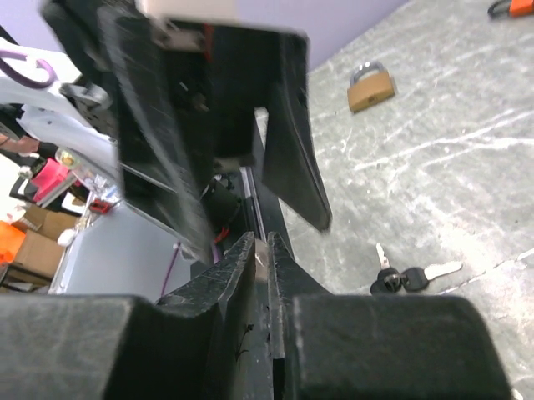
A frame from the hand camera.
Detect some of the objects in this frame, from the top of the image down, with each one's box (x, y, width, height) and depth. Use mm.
- brass padlock: [347, 62, 48, 50]; 490 mm
- bright pink object: [31, 158, 38, 44]; 1206 mm
- cardboard box: [9, 206, 69, 79]; 2024 mm
- black key: [401, 267, 29, 25]; 305 mm

